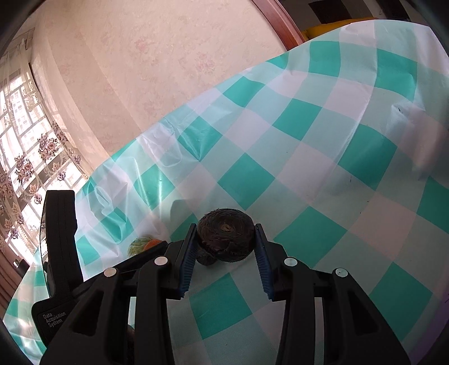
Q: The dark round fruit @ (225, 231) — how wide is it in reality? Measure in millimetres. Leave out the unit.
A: 36
